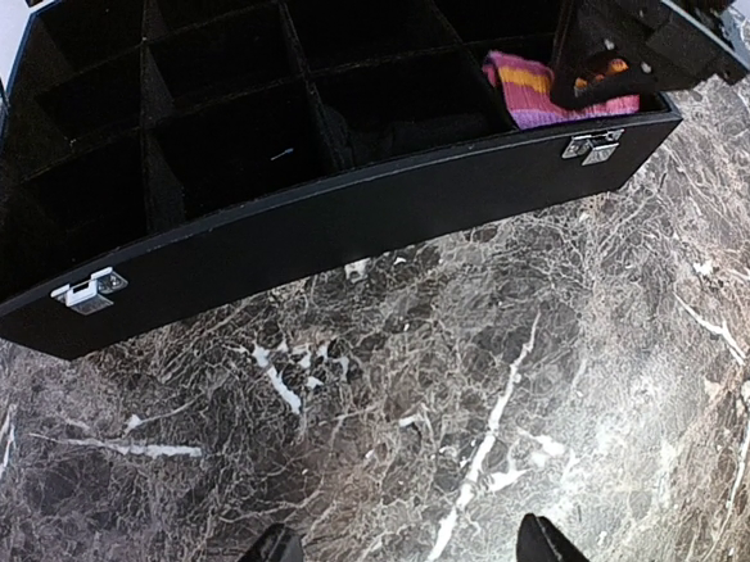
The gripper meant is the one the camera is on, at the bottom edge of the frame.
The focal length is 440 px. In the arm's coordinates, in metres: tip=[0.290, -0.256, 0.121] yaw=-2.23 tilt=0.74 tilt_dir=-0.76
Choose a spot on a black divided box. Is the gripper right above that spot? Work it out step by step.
Black divided box: pixel (207, 153)
Spot straight below the gripper: (386, 493)
Offset right in the picture ≈ -0.098 m
Offset up in the picture ≈ 0.169 m
Picture right, in the arm's axes = (cos(yaw), sin(yaw)) = (cos(-2.23), sin(-2.23)) = (-0.612, -0.790)
Picture up, in the arm's axes = (-sin(yaw), cos(yaw)) = (0.790, -0.612)
Move = offset right * picture right + offset up * picture up = -0.098 * (-0.612, -0.790) + 0.169 * (0.790, -0.612) = (0.193, -0.026) m
Goal = tip + move = (0.290, -0.256) + (0.193, -0.026) = (0.483, -0.282) m
Length of the move = sqrt(0.193^2 + (-0.026)^2) = 0.195 m
Lined up (within 0.02 m)? 0.195 >= 0.02, so no
